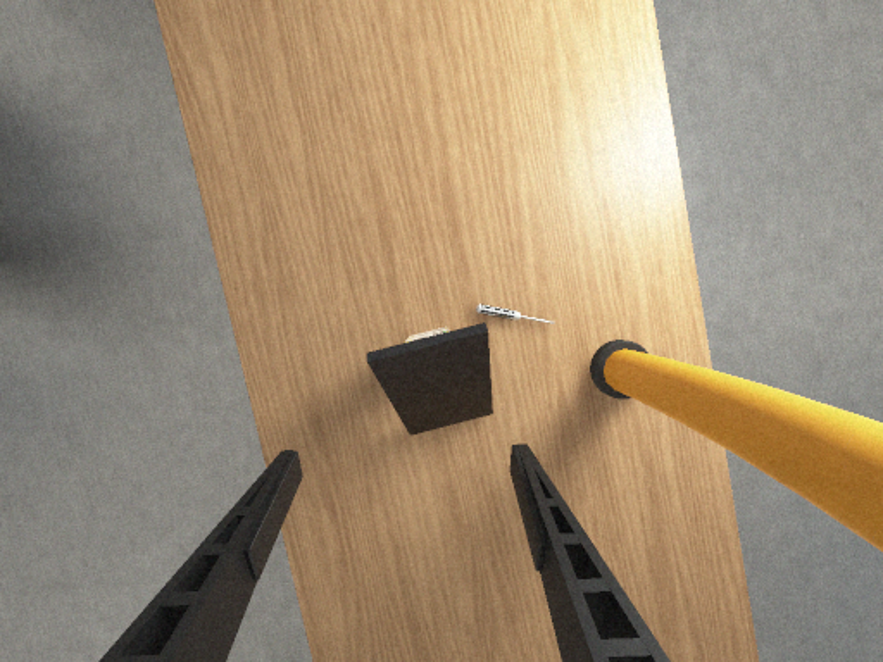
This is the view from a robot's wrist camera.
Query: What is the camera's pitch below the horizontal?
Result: ~86°
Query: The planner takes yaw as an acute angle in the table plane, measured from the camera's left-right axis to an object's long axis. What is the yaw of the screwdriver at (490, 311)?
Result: ~11°
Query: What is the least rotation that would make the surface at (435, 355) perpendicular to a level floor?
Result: ~40°
